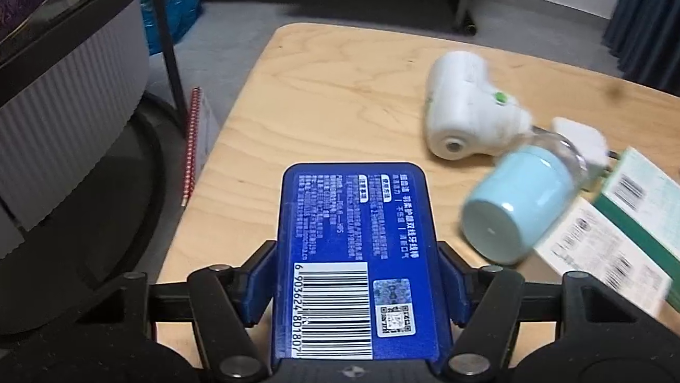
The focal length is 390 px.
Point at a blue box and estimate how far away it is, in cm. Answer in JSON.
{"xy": [354, 252], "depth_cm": 12.4}
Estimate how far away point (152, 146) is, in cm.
67.2
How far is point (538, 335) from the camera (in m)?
0.15
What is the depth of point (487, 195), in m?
0.16
